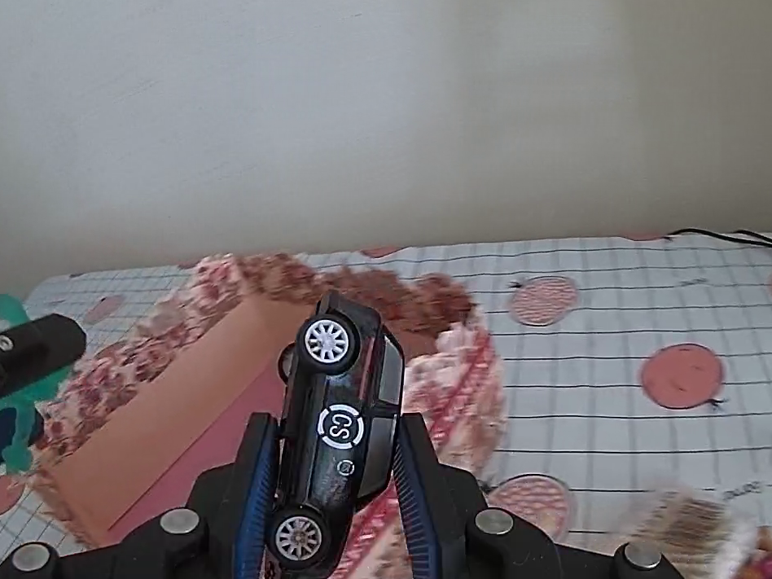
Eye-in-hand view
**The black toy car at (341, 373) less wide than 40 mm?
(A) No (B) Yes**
(B) Yes

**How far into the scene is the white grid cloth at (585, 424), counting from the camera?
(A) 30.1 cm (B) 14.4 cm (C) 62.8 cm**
(A) 30.1 cm

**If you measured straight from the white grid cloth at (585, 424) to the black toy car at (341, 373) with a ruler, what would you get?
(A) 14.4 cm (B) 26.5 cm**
(B) 26.5 cm

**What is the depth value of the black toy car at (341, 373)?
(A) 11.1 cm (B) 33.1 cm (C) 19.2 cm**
(A) 11.1 cm

